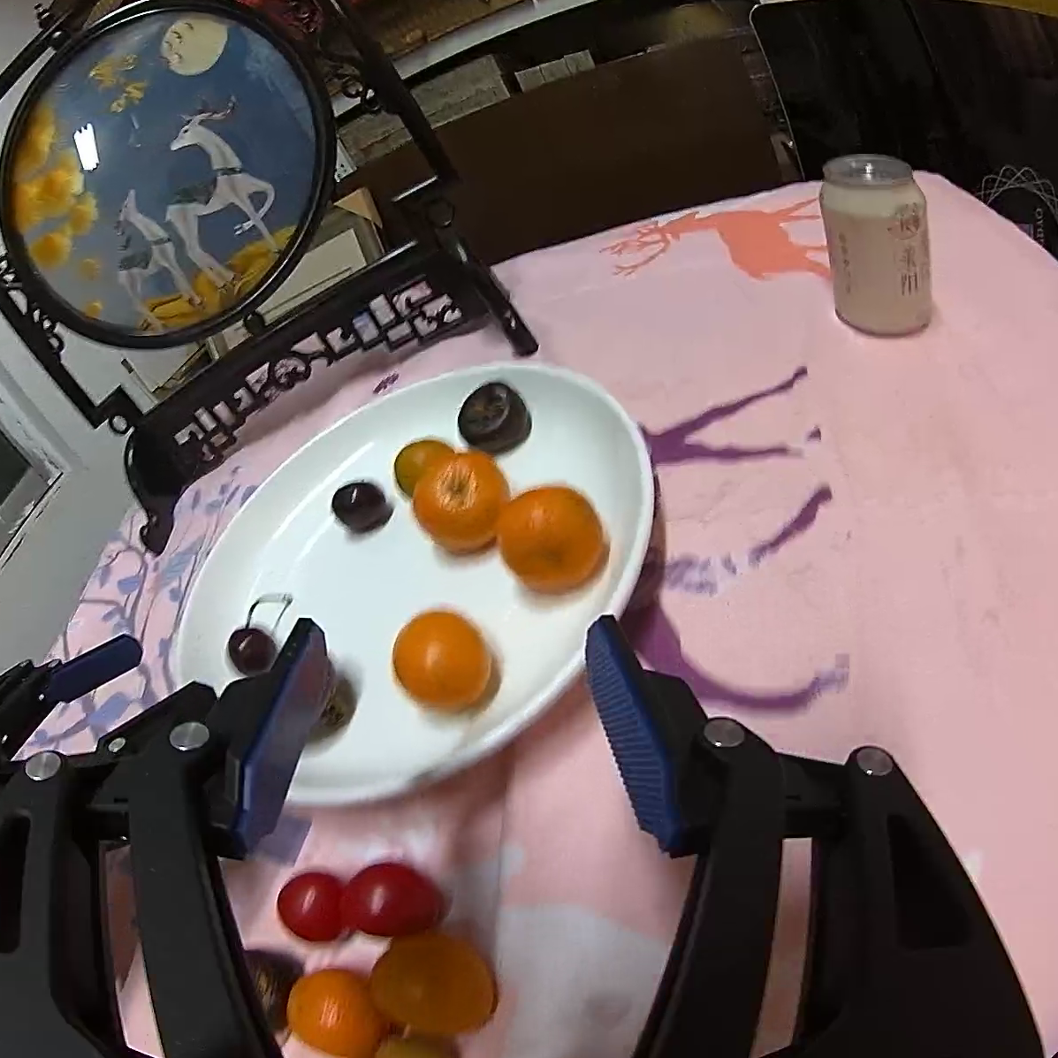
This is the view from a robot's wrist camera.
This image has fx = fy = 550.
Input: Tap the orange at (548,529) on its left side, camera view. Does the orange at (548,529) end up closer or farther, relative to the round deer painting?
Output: Farther
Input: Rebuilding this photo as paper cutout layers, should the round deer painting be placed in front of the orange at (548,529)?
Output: No
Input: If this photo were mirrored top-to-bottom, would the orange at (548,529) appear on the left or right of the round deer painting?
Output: Right
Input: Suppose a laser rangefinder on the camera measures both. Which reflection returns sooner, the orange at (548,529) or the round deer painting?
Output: The orange
